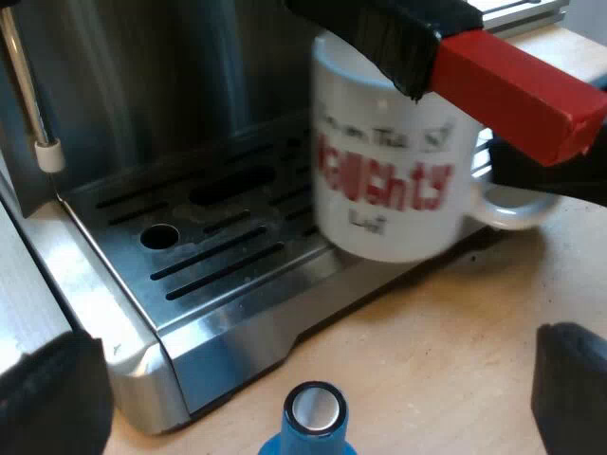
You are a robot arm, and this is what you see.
Compute the depth of the blue tamper seen at (314, 410) in camera coordinates.
[1] 21.1 cm
[2] 11.2 cm
[3] 39.8 cm
[4] 5.9 cm
-> 1
Which of the two, the spot at (487, 41) or the mug seen at (394, 180), is further from the camera?
[1] the spot at (487, 41)
[2] the mug seen at (394, 180)
-> 2
Estimate the camera's range to the spot at (375, 33).
[1] 6.2 cm
[2] 10.4 cm
[3] 17.6 cm
-> 3
Would you say the spot at (317, 146) sits under 35 cm away from the camera?
[1] No
[2] Yes
-> 2
